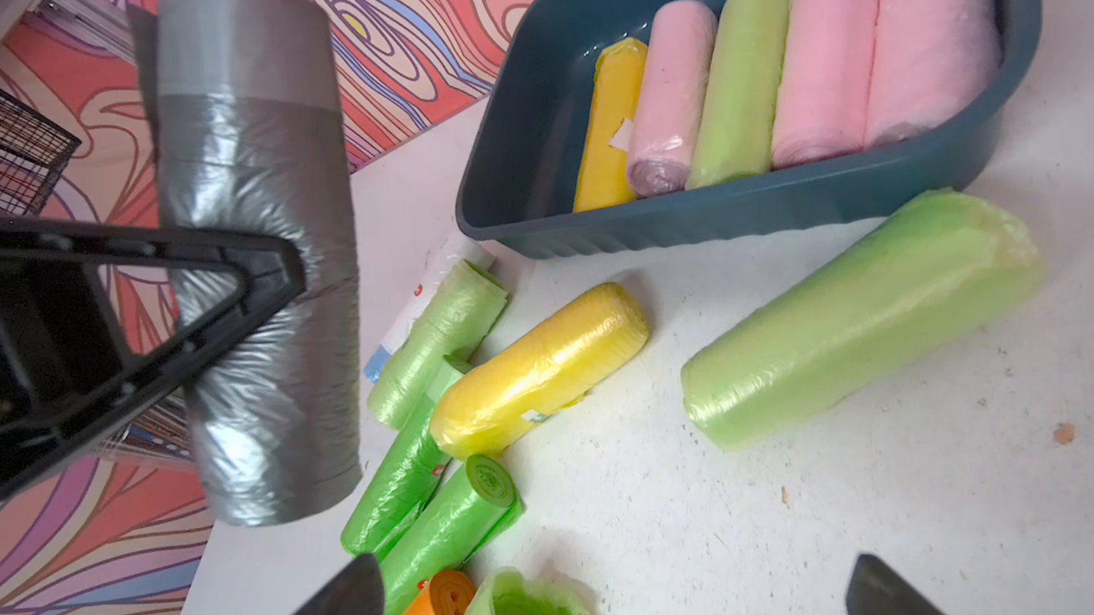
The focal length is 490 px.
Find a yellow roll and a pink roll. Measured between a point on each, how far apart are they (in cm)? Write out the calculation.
Yellow roll: pixel (590, 337), depth: about 30.0 cm
Pink roll: pixel (938, 35), depth: about 23.4 cm
Gap across the image: about 21.8 cm
Depth gap = 30.0 - 23.4 = 6.6 cm
Distance = sqrt(gap across the image^2 + depth gap^2) = sqrt(21.8^2 + 6.6^2) = 22.8 cm
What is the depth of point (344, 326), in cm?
16.8
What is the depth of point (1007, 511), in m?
0.19
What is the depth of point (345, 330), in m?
0.17
